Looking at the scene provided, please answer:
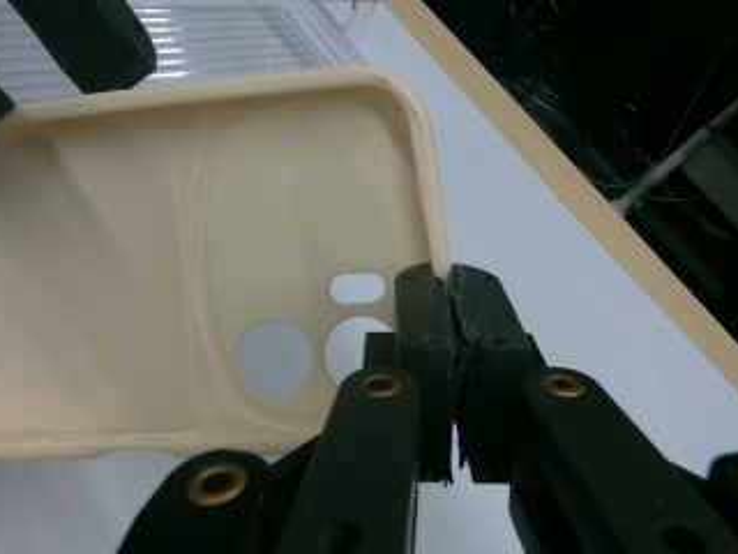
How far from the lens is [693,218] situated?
1.825m

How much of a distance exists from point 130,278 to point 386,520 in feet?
0.256

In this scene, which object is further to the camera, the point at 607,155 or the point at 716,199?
the point at 607,155

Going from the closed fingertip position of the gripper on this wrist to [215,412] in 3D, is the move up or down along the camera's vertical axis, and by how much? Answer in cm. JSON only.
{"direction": "down", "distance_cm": 1.9}

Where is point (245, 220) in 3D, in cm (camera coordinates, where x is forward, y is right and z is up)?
(9.8, -2.4, 1.1)

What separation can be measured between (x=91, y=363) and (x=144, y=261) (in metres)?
0.025

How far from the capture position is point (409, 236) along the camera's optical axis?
9.4cm

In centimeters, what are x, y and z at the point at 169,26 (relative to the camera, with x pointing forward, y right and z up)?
(33.4, -13.0, 16.4)

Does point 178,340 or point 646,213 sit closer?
point 178,340

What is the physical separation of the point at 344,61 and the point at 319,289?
0.340 m

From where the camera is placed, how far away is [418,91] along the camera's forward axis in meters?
0.410

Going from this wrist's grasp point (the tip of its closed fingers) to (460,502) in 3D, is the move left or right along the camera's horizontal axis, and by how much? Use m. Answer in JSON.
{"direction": "right", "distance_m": 0.028}

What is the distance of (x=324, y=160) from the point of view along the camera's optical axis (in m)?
0.095

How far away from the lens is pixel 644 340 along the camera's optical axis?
1.138 feet

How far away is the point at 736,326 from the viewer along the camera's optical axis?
0.770 m

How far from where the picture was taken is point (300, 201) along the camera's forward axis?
96 mm

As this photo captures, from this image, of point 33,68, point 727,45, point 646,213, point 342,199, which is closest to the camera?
point 342,199

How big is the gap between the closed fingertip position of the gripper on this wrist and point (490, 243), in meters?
0.242

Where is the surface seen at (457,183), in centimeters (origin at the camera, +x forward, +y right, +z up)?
(36.4, 6.5, 6.8)

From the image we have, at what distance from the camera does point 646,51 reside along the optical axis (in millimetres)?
1537

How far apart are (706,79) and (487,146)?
4.904 ft

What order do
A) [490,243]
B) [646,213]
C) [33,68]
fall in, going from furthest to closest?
[646,213], [490,243], [33,68]

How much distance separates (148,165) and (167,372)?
4.2 centimetres

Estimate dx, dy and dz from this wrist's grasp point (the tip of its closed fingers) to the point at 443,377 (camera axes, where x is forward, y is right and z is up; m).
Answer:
(-0.039, -0.005, -0.006)

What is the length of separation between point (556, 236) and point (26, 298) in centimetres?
34.4

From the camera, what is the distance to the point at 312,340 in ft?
0.327
